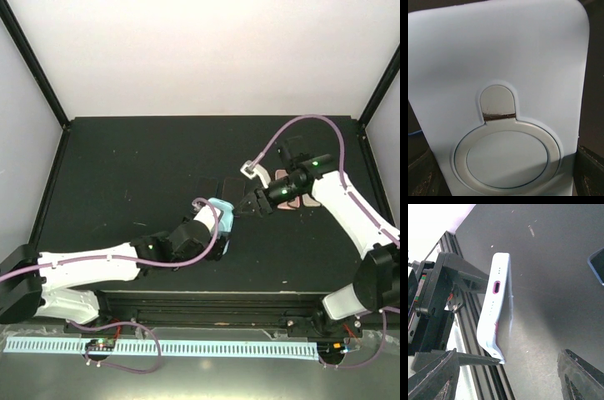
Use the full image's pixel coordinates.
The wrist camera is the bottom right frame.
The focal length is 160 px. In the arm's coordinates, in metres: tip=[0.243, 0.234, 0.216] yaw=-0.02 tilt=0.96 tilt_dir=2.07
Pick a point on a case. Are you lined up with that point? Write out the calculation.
Case: at (495, 302)
Where the gripper would land if lowered vertically: (583, 357)
Error right in the picture ≈ -0.006 m
Error up in the picture ≈ 0.035 m
Picture right, in the arm's axes = (cos(yaw), sin(yaw)) = (cos(-0.02), sin(-0.02)) = (1.000, -0.020)
Picture up, in the arm's axes = (-sin(yaw), cos(yaw)) = (0.020, 1.000)
Move = error right * picture right + error up * picture up = -0.006 * (1.000, -0.020) + 0.035 * (0.020, 1.000) = (-0.005, 0.035) m
New position = tip + move = (0.243, 0.234) + (-0.005, 0.035) = (0.238, 0.269) m
Distance to move = sqrt((-0.005)^2 + 0.035^2) = 0.035 m
Lined up (within 0.02 m)? 0.035 >= 0.02, so no
